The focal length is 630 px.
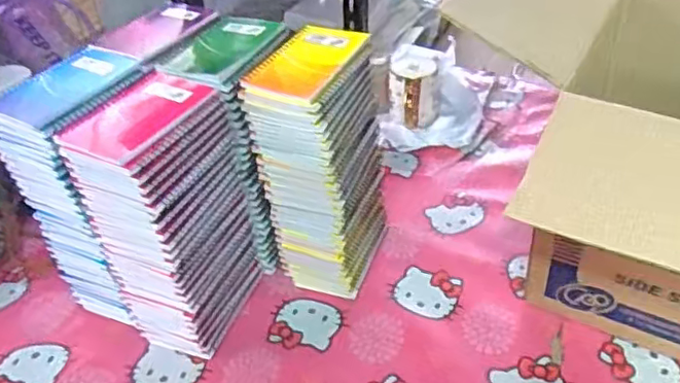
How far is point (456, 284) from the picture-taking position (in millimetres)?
772

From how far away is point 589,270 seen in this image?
2.173 ft

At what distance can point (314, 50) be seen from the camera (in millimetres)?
657

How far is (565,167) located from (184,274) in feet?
1.256

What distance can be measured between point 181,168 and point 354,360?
0.285 m

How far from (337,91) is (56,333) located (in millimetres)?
448

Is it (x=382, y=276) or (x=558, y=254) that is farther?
(x=382, y=276)

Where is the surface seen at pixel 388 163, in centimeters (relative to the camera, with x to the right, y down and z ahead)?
(7.4, -4.3, 94.8)

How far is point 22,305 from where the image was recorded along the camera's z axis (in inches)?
31.43

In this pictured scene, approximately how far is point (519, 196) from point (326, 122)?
20.3 centimetres

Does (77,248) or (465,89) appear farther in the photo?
(465,89)

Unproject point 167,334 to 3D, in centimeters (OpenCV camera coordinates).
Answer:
(-19.1, 15.8, 72.2)

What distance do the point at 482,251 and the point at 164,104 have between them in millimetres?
427

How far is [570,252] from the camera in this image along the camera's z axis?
2.175 feet

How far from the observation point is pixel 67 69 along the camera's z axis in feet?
2.201

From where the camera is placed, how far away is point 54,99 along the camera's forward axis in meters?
0.637

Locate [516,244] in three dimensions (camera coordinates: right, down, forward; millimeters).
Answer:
(230, 68, 809)

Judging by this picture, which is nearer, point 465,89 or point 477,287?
point 477,287

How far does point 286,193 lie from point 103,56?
25.0cm

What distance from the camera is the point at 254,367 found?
27.68 inches

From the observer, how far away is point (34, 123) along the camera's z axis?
605 millimetres

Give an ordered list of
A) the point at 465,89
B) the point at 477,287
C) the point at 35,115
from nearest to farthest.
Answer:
the point at 35,115, the point at 477,287, the point at 465,89

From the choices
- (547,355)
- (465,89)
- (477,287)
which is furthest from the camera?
(465,89)
